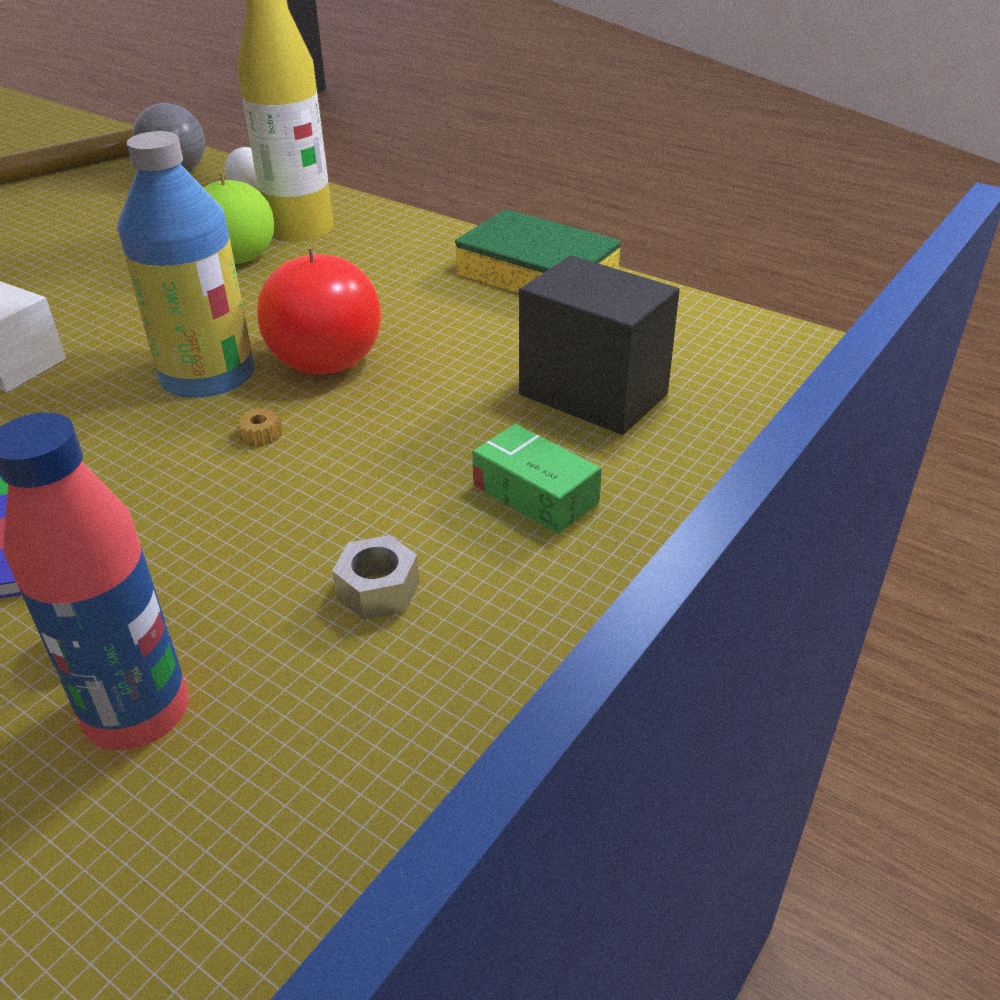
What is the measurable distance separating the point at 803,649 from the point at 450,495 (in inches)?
9.40

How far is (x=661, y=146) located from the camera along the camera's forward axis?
3.266m

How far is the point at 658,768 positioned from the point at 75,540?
0.249 metres

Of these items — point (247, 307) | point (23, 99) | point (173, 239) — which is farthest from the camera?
point (23, 99)

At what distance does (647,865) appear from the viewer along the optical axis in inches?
18.31

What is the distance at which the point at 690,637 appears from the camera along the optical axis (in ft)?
1.237

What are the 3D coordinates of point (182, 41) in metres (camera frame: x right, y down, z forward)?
(-1.371, -1.980, 4.304)

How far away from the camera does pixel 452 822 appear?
284 millimetres

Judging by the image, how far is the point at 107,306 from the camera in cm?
77.5

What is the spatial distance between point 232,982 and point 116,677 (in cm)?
13.3

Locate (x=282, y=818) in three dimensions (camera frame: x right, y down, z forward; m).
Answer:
(-0.092, 0.135, 0.423)

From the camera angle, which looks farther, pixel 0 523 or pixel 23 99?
pixel 23 99

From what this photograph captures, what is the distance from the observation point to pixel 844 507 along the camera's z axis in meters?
0.553

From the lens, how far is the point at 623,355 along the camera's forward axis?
0.598 m

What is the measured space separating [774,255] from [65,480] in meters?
2.518

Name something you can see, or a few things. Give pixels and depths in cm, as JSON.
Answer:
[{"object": "box", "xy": [537, 477], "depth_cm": 55.8}, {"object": "gear", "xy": [259, 427], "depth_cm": 62.6}]

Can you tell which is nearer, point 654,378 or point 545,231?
point 654,378

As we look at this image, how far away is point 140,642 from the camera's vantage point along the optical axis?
1.386 feet
